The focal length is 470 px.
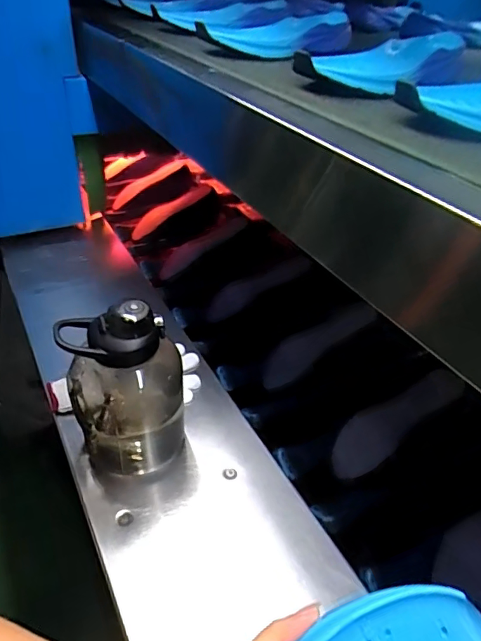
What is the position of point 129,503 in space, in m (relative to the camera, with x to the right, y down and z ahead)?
(-0.131, 0.217, 0.563)

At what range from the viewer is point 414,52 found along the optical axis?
0.613m

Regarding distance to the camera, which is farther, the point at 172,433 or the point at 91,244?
the point at 91,244

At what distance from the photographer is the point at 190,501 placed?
0.579 meters

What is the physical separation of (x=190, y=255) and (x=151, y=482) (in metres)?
0.555

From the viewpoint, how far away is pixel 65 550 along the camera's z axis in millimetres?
1372

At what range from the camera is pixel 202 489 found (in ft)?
1.933

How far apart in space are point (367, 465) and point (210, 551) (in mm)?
243

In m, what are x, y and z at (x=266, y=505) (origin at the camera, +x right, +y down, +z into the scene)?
(0.031, 0.226, 0.579)

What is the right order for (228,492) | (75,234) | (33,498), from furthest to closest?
(33,498) > (75,234) > (228,492)

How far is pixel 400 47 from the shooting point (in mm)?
615

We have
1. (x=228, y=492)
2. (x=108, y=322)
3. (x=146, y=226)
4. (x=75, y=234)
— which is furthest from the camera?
(x=146, y=226)

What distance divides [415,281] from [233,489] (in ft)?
1.481

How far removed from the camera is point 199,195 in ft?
3.737

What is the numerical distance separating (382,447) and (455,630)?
0.419 metres

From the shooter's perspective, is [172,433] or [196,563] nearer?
[196,563]

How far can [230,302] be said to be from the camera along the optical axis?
923 mm

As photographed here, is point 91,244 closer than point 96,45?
No

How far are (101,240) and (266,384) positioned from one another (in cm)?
51.2

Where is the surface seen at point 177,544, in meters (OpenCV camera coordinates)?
(-0.072, 0.258, 0.547)

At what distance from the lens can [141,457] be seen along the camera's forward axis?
0.584 m

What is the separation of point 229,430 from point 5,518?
1.079 m

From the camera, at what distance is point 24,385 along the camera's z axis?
1.141 m
